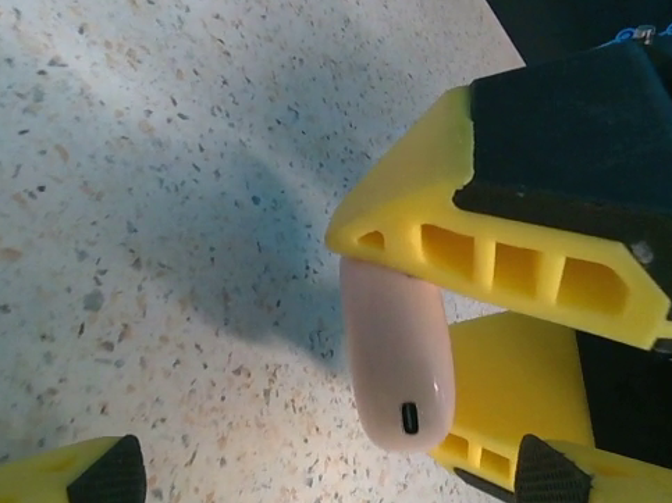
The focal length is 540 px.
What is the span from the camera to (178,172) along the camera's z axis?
14.1 centimetres

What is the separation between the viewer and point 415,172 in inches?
3.77

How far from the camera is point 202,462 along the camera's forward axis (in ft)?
0.41

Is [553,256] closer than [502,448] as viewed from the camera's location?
Yes

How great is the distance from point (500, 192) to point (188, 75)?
0.10 m

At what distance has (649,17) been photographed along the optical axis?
0.49 meters

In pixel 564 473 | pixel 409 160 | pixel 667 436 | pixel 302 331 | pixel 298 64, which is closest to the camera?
pixel 564 473

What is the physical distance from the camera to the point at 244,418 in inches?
5.41

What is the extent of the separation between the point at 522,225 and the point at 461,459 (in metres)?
0.08

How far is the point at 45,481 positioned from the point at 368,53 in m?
0.23

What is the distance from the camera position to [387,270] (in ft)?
0.34

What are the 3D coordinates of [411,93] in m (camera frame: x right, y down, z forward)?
(0.039, -0.081, 0.283)

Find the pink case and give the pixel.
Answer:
(395, 352)

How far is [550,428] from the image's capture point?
127 mm

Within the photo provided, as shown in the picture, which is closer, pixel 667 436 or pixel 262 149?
pixel 667 436

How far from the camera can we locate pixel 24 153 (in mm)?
108

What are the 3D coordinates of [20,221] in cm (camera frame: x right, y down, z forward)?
(-6.2, -0.6, 10.4)

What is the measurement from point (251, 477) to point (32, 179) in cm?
8.6
